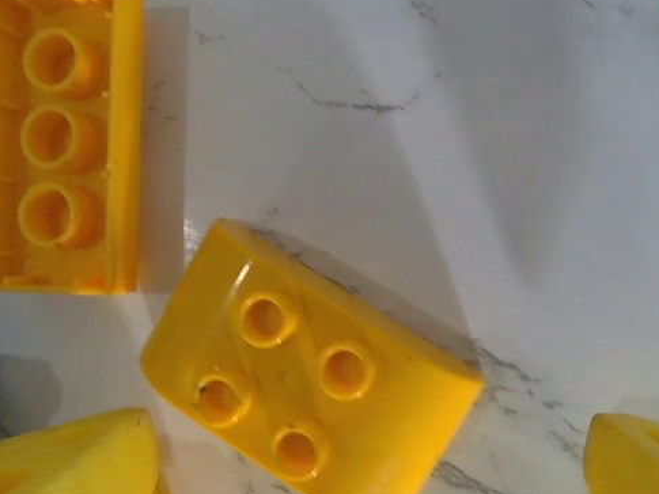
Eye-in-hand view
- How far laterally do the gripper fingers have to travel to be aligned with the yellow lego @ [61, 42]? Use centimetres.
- Estimate: 6.4 cm to the left.
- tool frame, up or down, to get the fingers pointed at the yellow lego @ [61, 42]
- Move up.
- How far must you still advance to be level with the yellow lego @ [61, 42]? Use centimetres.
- 4.6 cm ahead.
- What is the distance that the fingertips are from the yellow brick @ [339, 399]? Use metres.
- I estimate 0.010 m.
